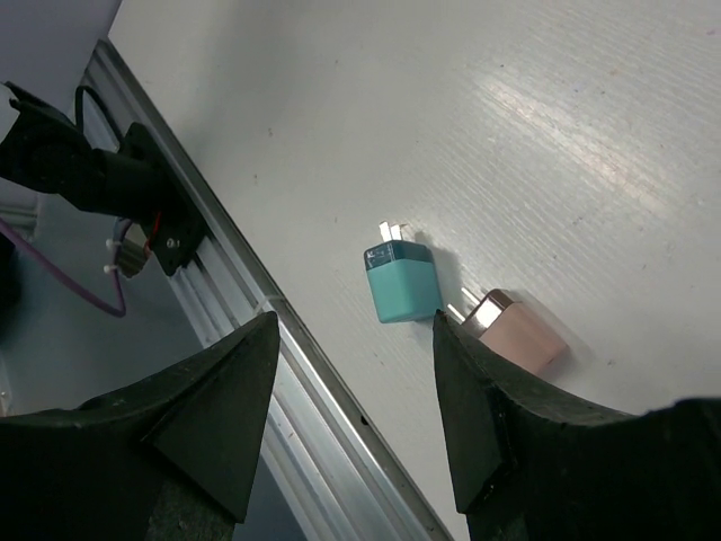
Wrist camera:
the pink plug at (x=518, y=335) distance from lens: 9 in
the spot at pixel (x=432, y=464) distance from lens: 11 in
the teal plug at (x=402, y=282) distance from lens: 10 in
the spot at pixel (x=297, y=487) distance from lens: 13 in
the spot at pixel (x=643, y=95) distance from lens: 9 in
